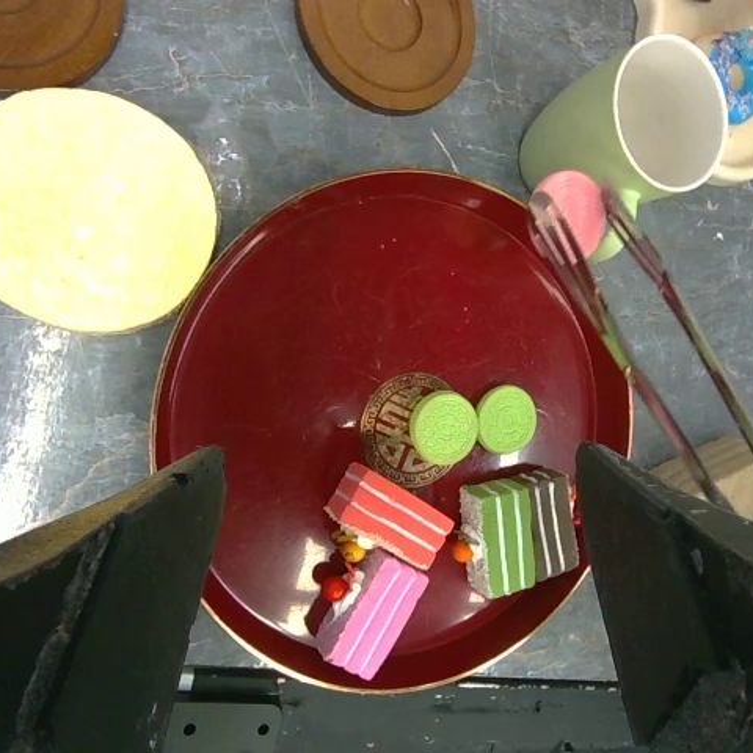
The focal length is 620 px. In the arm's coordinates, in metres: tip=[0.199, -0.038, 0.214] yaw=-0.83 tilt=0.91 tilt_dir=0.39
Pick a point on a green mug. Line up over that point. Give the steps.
Green mug: pixel (639, 124)
Where the gripper would land: (253, 404)
Error right in the image ≈ 0.226 m
Error up in the image ≈ 0.167 m
Image right, in the arm's axes = (cos(yaw), sin(yaw)) = (cos(-0.83), sin(-0.83)) = (0.675, -0.738)
Image up, in the arm's axes = (-sin(yaw), cos(yaw)) = (0.738, 0.675)
Move = error right × image right + error up × image up = 0.226 × (0.675, -0.738) + 0.167 × (0.738, 0.675) = (0.276, -0.054) m
Goal = tip + move = (0.199, -0.038) + (0.276, -0.054) = (0.475, -0.092) m
Length of the move = √(0.276² + (-0.054)²) = 0.281 m
Lined up before moving (within 0.02 m)? 0.281 ≥ 0.02, so no
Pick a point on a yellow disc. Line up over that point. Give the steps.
Yellow disc: pixel (80, 203)
Where the gripper would land: (253, 404)
Error right in the image ≈ -0.080 m
Error up in the image ≈ 0.092 m
Image right, in the arm's axes = (cos(yaw), sin(yaw)) = (cos(-0.83), sin(-0.83)) = (0.675, -0.738)
Image up, in the arm's axes = (-sin(yaw), cos(yaw)) = (0.738, 0.675)
Move = error right × image right + error up × image up = -0.080 × (0.675, -0.738) + 0.092 × (0.738, 0.675) = (0.014, 0.121) m
Goal = tip + move = (0.199, -0.038) + (0.014, 0.121) = (0.213, 0.083) m
Length of the move = √(0.014² + 0.121²) = 0.122 m
Lined up before moving (within 0.02 m)? 0.122 ≥ 0.02, so no
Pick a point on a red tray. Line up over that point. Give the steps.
Red tray: pixel (377, 278)
Where the gripper would land: (253, 404)
Error right in the image ≈ 0.073 m
Error up in the image ≈ 0.071 m
Image right, in the arm's axes = (cos(yaw), sin(yaw)) = (cos(-0.83), sin(-0.83)) = (0.675, -0.738)
Image up, in the arm's axes = (-sin(yaw), cos(yaw)) = (0.738, 0.675)
Move = error right × image right + error up × image up = 0.073 × (0.675, -0.738) + 0.071 × (0.738, 0.675) = (0.102, -0.006) m
Goal = tip + move = (0.199, -0.038) + (0.102, -0.006) = (0.301, -0.044) m
Length of the move = √(0.102² + (-0.006)²) = 0.102 m
Lined up before moving (within 0.02 m)? 0.102 ≥ 0.02, so no
